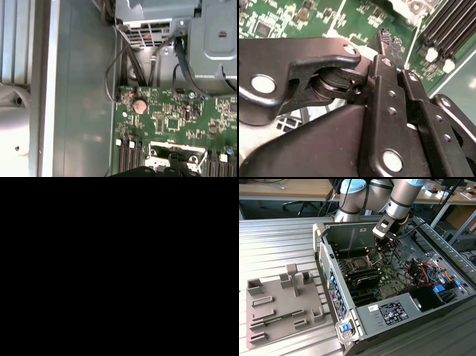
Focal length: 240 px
1. Pixel (260, 35) or pixel (278, 50): which one is nearer the camera?
pixel (278, 50)
2. From the camera, how far is pixel (400, 162)? (in millimeters) Leave out the unit.
68
3. How far into the scene is pixel (448, 0), counting from the camera? (in millimeters) Leave out the unit.
191
4. Along the viewing direction, how far away is pixel (367, 55)? (in millimeters) Leave out the unit.
143
5. Can you tell how far pixel (292, 62) is from the camera? (in millimeters) Leave out the unit.
90
